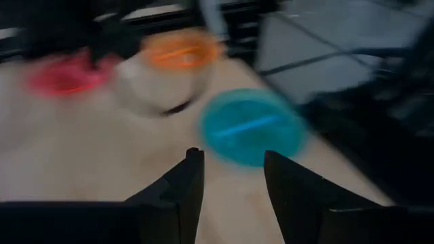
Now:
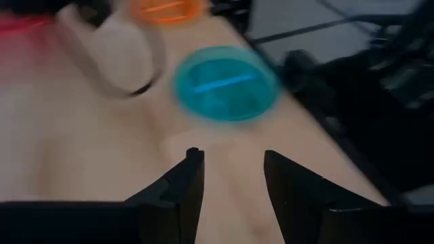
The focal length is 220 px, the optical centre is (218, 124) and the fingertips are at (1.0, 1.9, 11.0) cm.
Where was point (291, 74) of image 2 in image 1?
[317, 115]
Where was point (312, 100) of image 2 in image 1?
[341, 140]
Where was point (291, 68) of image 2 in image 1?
[318, 109]
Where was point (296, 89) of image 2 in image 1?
[324, 129]
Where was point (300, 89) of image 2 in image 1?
[329, 129]
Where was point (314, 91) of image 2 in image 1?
[345, 130]
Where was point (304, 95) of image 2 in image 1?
[332, 135]
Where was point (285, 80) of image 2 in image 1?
[311, 121]
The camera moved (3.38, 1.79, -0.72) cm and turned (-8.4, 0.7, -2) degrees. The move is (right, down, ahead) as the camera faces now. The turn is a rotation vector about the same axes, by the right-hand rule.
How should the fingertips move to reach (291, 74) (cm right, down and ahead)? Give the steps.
Match in image 1: (317, 115)
Lens distortion: small
Without the rotation = (317, 115) rotated by (8.4, -0.7, 2) degrees = (316, 86)
Parallax in x = 316 - 291 = 25 px
Pixels from centre = 316 - 218 = 98 px
Depth = (focal length * move right - pixels from centre * move ahead) / parallax = (220 * 3.38 - 98 * (-0.72)) / 25 = (743.6 - (-70.56)) / 25 = 814.16 / 25 = 32.6 cm
Right of the camera = (x - centre x) * depth / focal length = (291 - 218) * 32.6 / 220 = 10.8 cm
Down from the camera = (y - centre y) * depth / focal length = (74 - 124) * 32.6 / 220 = -7.4 cm
From the fingertips = (right, down, depth) - fingertips = (10.8, -7.4, 32.6) - (1.0, 1.9, 11.0) = (9.8, -9.3, 21.6) cm
Between the fingers? no
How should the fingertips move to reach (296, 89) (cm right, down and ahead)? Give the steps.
Match in image 1: (324, 129)
Lens distortion: small
Without the rotation = (324, 129) rotated by (8.4, -0.7, 2) degrees = (322, 100)
Parallax in x = 322 - 296 = 26 px
Pixels from centre = 322 - 218 = 104 px
Depth = (focal length * move right - pixels from centre * move ahead) / parallax = (220 * 3.38 - 104 * (-0.72)) / 26 = (743.6 - (-74.88)) / 26 = 818.48 / 26 = 31.5 cm
Right of the camera = (x - centre x) * depth / focal length = (296 - 218) * 31.5 / 220 = 11.2 cm
Down from the camera = (y - centre y) * depth / focal length = (89 - 124) * 31.5 / 220 = -5.0 cm
From the fingertips = (right, down, depth) - fingertips = (11.2, -5.0, 31.5) - (1.0, 1.9, 11.0) = (10.2, -6.9, 20.5) cm
Between the fingers? no
